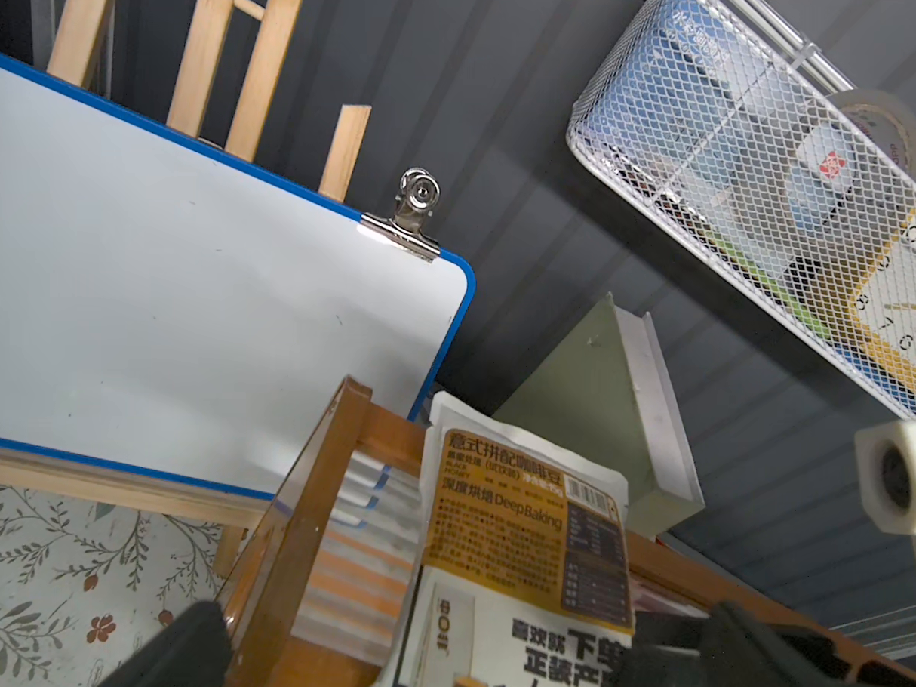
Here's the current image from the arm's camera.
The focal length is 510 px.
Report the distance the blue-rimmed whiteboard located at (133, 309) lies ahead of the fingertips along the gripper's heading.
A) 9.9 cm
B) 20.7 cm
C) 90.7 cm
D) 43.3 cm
B
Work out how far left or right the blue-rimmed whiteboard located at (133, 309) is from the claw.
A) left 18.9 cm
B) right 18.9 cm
A
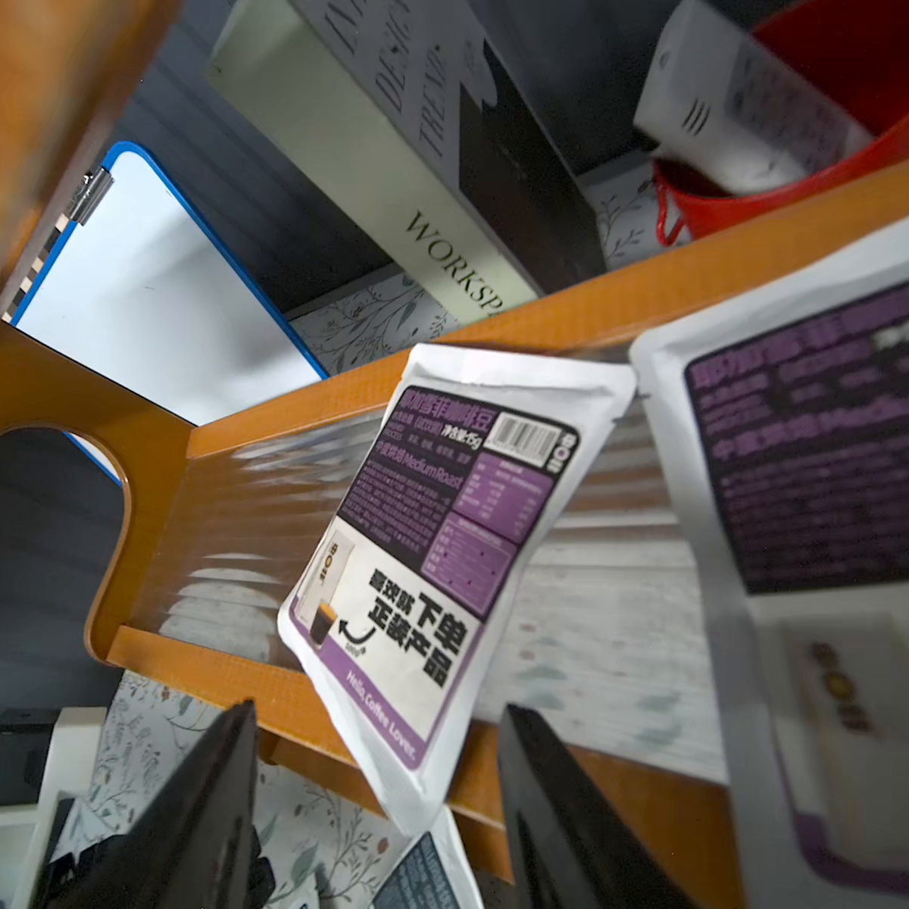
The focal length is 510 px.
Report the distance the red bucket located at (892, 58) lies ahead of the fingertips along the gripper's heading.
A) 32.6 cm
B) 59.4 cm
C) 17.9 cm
C
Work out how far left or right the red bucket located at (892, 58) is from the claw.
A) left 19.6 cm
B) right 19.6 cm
B
